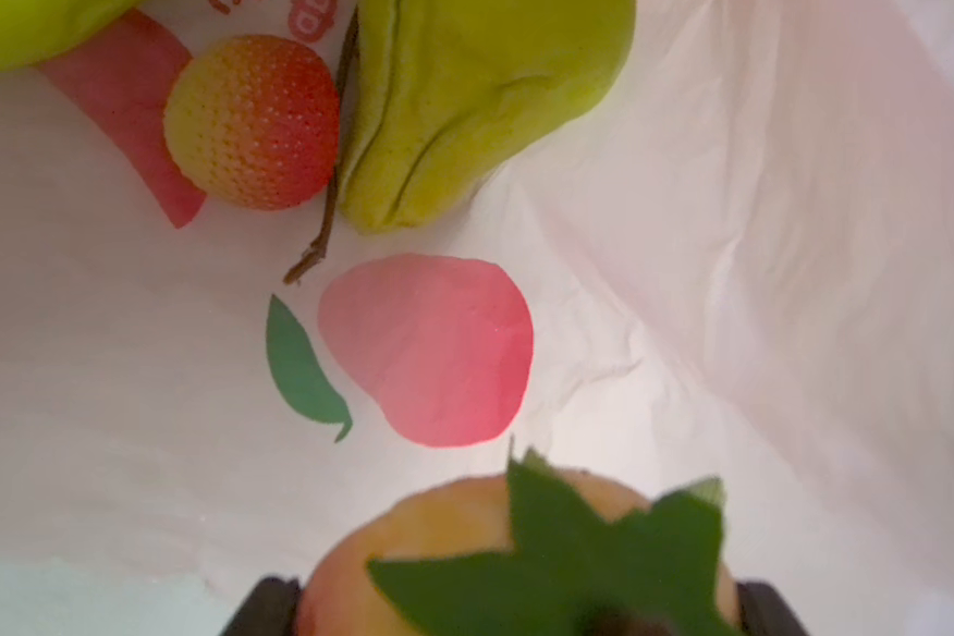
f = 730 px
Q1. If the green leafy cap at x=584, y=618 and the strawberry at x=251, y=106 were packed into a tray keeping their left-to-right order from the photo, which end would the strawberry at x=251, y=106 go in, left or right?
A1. left

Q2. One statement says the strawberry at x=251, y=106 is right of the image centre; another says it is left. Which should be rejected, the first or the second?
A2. the first

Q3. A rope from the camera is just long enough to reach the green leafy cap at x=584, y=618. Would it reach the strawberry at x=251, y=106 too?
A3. no

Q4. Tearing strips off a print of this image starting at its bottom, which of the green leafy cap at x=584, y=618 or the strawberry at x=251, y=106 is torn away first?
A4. the green leafy cap

